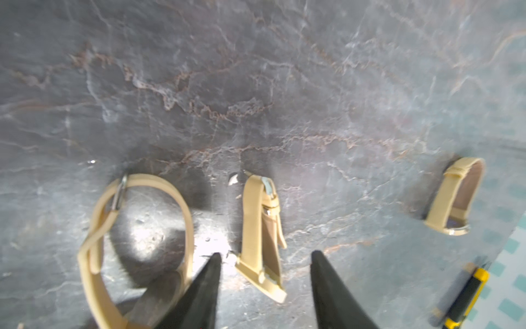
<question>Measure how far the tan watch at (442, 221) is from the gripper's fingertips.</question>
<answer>approximately 21.6 centimetres</answer>
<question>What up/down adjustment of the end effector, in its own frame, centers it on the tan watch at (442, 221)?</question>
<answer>5.6 centimetres down</answer>
